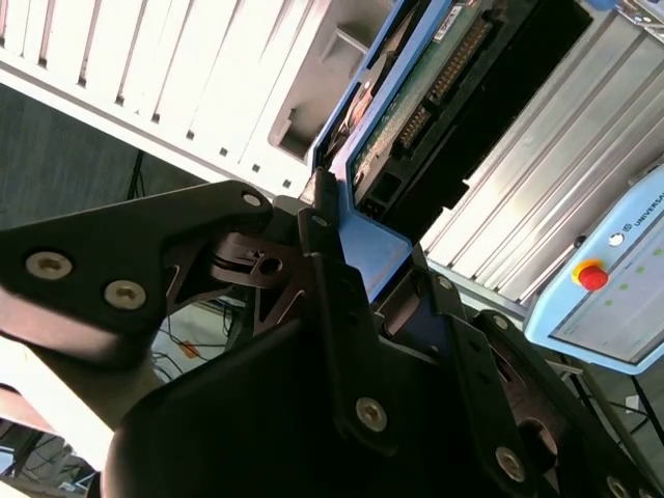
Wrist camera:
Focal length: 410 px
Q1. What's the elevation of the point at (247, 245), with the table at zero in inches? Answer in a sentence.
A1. Its height is 14.3 inches.

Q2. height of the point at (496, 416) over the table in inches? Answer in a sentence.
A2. Its height is 15.8 inches.

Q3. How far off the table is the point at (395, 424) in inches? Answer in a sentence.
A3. It's 16.1 inches up.

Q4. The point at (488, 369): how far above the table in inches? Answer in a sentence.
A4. It's 15.2 inches up.

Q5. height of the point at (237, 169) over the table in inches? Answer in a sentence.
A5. Its height is 0.0 inches.

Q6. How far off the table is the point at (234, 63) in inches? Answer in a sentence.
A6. Its height is 0.0 inches.

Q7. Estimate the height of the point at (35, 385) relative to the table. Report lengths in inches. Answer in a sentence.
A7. It's 16.0 inches up.

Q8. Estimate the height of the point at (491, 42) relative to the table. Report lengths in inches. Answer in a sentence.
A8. Its height is 13.0 inches.

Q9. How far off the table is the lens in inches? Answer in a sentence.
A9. It's 17.8 inches up.

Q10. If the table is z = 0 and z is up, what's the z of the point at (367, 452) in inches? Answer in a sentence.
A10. It's 16.3 inches up.

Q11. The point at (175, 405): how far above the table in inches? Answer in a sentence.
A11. Its height is 16.3 inches.

